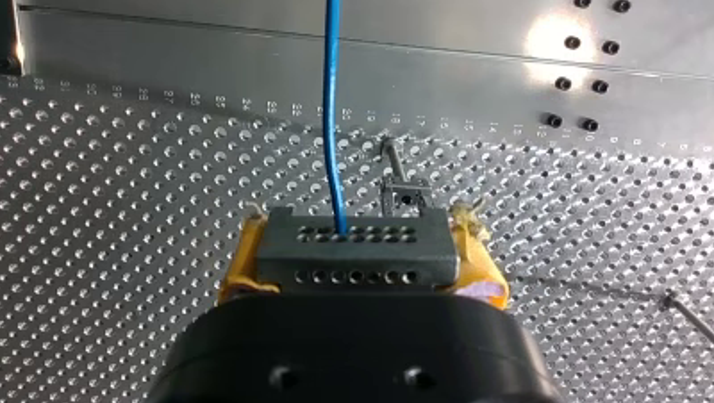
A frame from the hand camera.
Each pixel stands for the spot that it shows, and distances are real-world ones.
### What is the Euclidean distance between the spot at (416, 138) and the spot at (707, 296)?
~0.327 m

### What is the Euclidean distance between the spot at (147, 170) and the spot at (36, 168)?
~0.096 m

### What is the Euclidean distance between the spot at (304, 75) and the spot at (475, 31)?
~0.142 m

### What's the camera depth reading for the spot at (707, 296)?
~0.517 m

